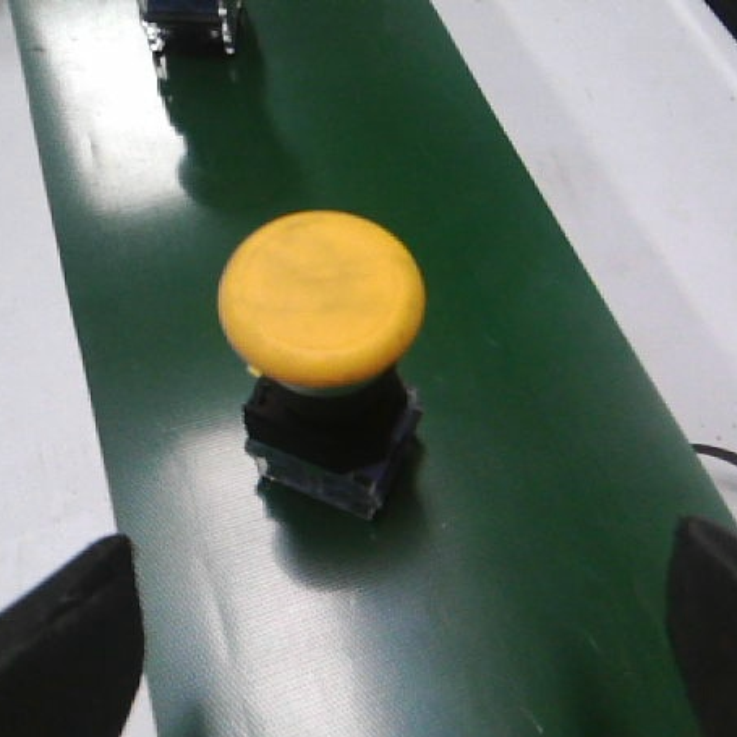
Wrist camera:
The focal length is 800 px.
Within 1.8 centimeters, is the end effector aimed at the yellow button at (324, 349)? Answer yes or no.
no

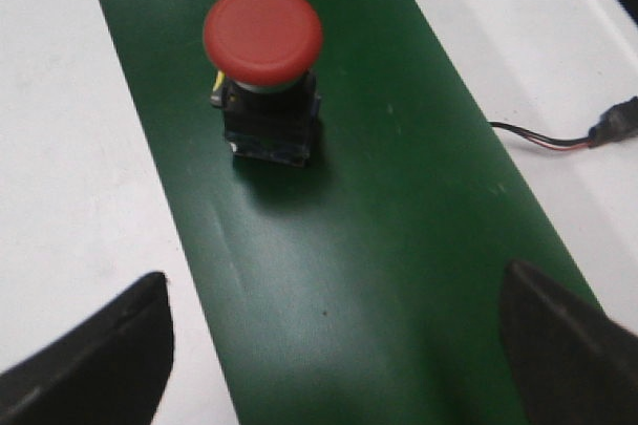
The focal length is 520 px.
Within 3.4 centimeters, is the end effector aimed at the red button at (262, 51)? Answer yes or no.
no

